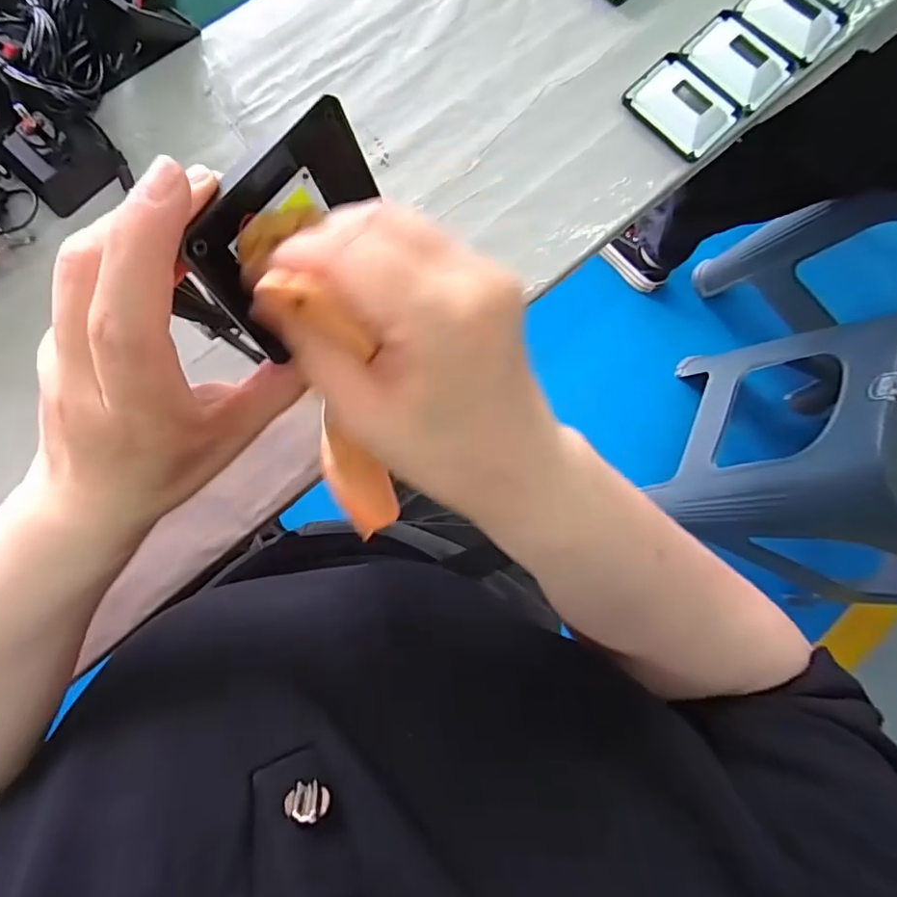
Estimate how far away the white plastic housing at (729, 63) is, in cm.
43.5
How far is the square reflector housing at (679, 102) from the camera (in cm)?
42.6
